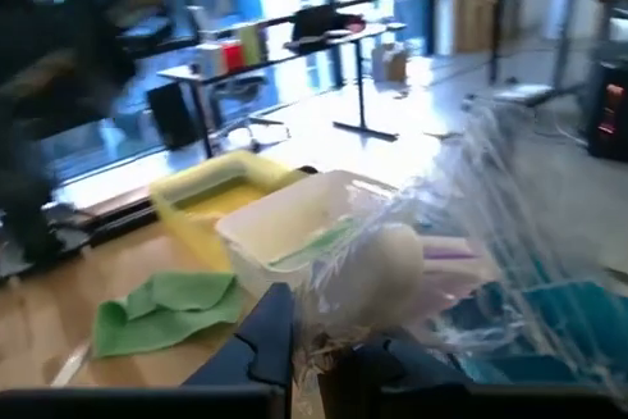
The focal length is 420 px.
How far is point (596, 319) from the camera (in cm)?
32.2
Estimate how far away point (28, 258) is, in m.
0.612
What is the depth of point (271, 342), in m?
0.071
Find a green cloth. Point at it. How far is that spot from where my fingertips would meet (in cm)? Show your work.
Where the fingertips would meet: pixel (306, 295), depth ≈ 10.9 cm
Green cloth: pixel (188, 301), depth ≈ 48.2 cm
Forward = object depth − fingertip depth = 48.2 − 10.9 = 37.3 cm
Right of the fingertips ≈ -10.1 cm
Down from the fingertips ≈ 7.0 cm
Total distance = √(forward² + right² + down²) = √(37.3² + (-10.1)² + 7.0²) = 39.3 cm
